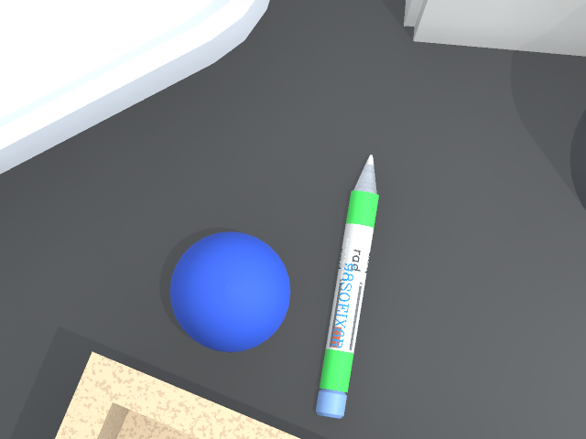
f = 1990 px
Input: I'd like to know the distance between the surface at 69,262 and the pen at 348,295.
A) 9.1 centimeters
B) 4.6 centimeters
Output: A) 9.1 centimeters
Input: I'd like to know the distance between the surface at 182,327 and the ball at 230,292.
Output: 2.4 centimeters
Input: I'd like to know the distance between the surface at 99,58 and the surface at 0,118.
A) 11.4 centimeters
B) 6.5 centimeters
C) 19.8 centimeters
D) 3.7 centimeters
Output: D) 3.7 centimeters
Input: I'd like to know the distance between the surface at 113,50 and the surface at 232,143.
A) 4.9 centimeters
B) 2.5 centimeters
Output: A) 4.9 centimeters
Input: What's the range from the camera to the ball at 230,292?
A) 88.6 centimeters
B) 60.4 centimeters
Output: B) 60.4 centimeters
